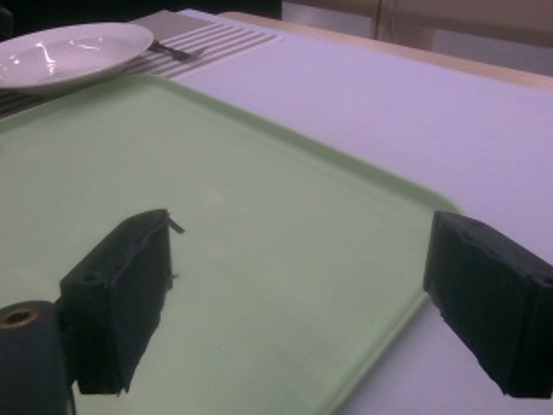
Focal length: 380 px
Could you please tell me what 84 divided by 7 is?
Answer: 84 divided by 7 is 12.
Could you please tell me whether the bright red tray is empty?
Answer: The tray is light green, and looks empty.
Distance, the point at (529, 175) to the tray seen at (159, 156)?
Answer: 0.290m
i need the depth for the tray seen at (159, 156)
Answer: 0.310m
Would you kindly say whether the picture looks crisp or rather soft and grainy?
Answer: Rather soft and grainy.
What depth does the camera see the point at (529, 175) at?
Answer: 0.288m
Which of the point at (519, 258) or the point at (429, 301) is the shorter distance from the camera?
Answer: the point at (519, 258)
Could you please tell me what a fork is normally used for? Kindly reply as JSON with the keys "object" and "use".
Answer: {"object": "fork", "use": "picking up and eating food"}
